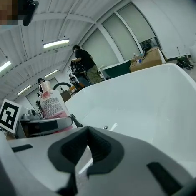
Am I right that the bottle at (52, 102) is closer to the camera than pixel (138, 101), or not? (yes/no)
Answer: yes
Am I right that pixel (145, 77) is closer to the camera than pixel (124, 64), or not? (yes/no)
Answer: yes
Am I right that pixel (86, 41) is closer to the camera than pixel (137, 97), or not? (yes/no)
Answer: no
What is the true 3D distance from pixel (137, 97) to the bottle at (52, 102)? Answer in meters. A rough figure will do.
Answer: 0.8 meters
At what distance from the camera does pixel (30, 81) appear? Answer in meters. A rough figure will do.
Answer: 2.8 meters
What's the camera's distance to pixel (98, 39)? Answer in meters. A rough figure will do.
Answer: 2.6 meters
